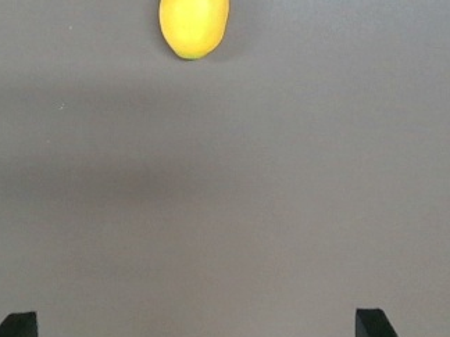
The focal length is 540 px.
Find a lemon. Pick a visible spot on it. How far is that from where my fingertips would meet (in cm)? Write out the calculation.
Where the fingertips would meet: pixel (197, 319), depth: about 16.4 cm
Lemon: pixel (193, 11), depth: about 48.2 cm
Forward = object depth - fingertip depth = 48.2 - 16.4 = 31.8 cm
Right of the fingertips: about -2.4 cm
Down from the fingertips: about -16.1 cm
Distance = sqrt(forward^2 + right^2 + down^2) = sqrt(31.8^2 + (-2.4)^2 + (-16.1)^2) = 35.7 cm
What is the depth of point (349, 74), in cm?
54.6
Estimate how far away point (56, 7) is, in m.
0.535
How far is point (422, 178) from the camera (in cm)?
56.8
